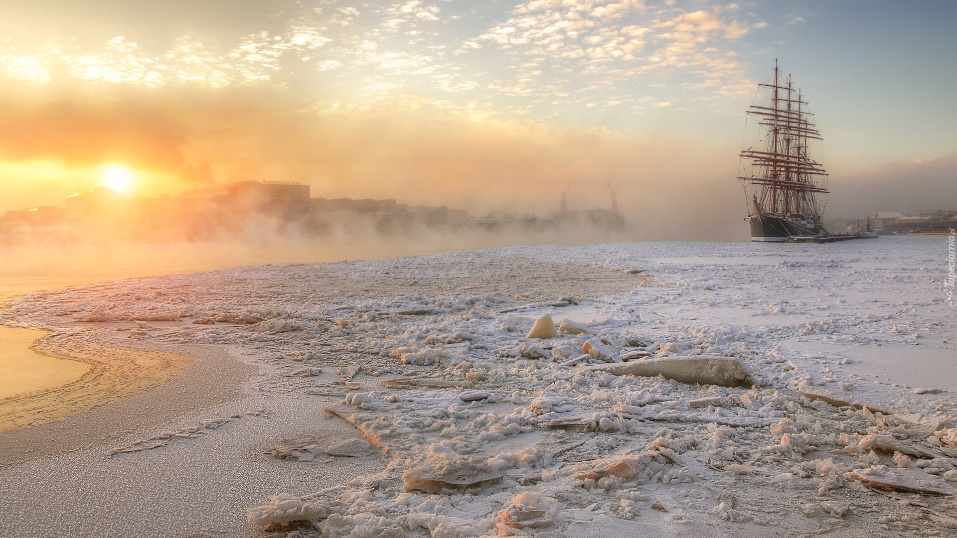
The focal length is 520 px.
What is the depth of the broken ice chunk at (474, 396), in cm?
458.2
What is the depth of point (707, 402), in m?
4.36
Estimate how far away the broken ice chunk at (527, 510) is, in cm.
258.2
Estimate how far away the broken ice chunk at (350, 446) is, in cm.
352.0
